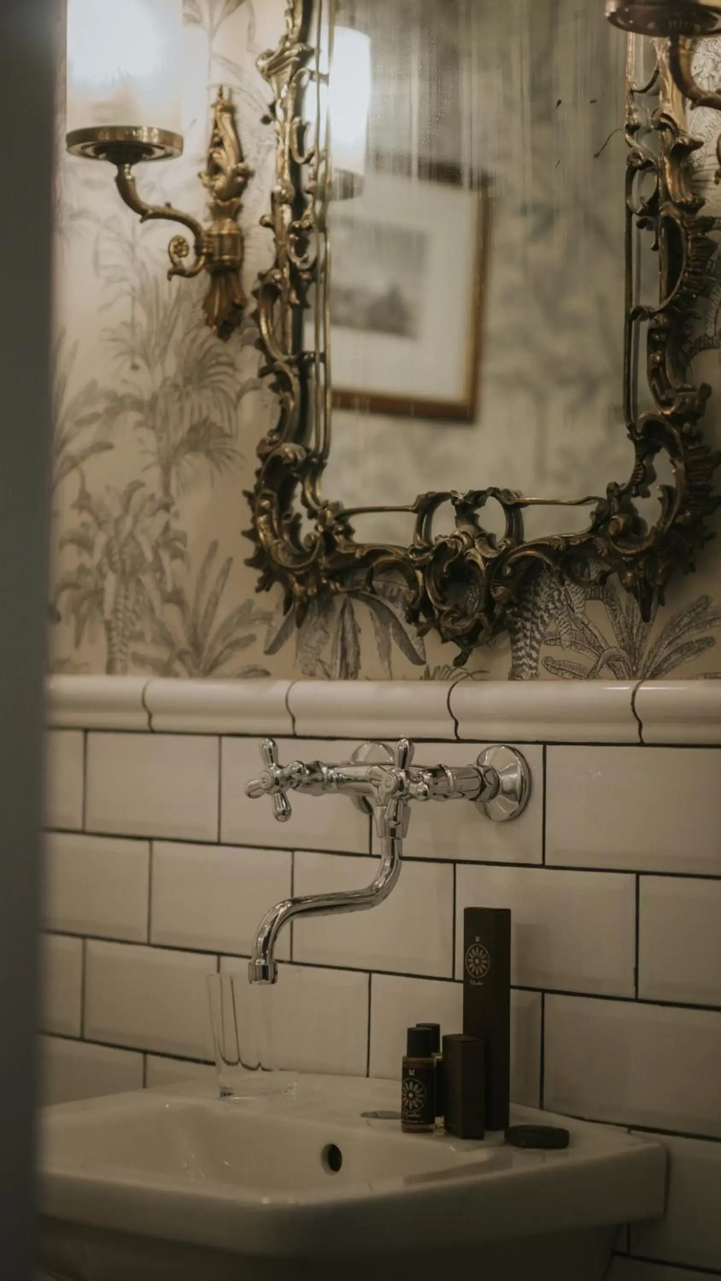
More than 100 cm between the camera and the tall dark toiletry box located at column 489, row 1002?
yes
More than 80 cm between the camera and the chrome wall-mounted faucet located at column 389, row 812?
yes
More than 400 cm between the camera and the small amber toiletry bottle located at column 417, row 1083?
no
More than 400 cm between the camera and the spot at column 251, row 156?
no
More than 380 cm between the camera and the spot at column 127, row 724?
no
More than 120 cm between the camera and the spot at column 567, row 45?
yes
